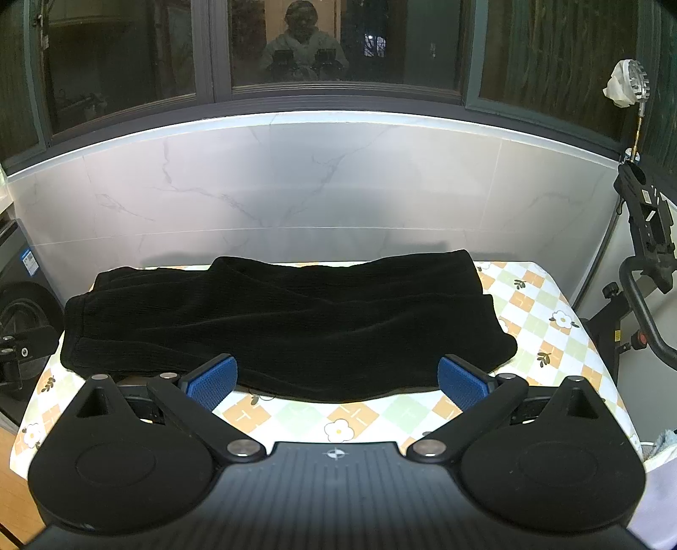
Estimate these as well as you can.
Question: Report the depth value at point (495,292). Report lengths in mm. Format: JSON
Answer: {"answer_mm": 625}

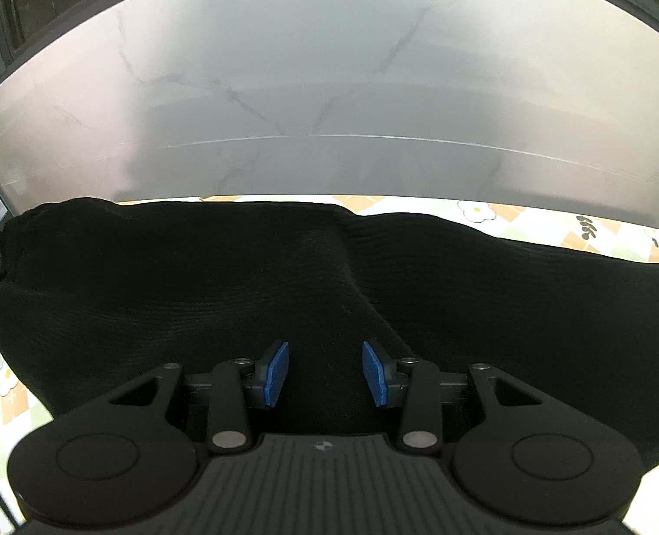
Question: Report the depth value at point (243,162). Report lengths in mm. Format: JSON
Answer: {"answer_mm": 529}

